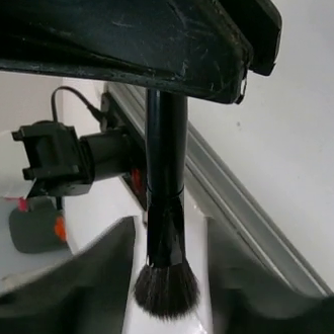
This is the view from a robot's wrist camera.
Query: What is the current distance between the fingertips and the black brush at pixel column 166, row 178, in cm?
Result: Distance is 3.7 centimetres.
